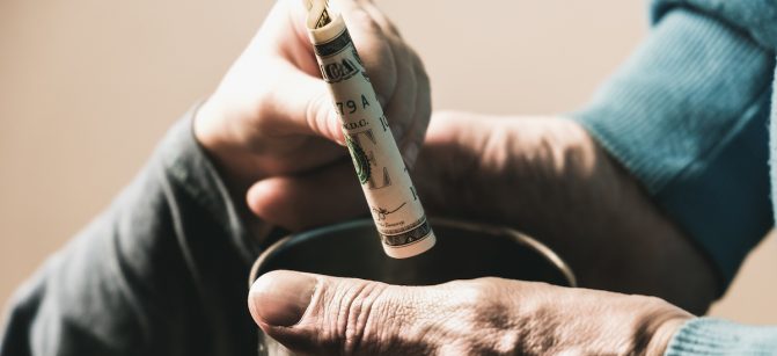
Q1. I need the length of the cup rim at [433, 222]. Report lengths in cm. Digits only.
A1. 8.7

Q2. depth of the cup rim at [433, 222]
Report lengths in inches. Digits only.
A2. 14.9

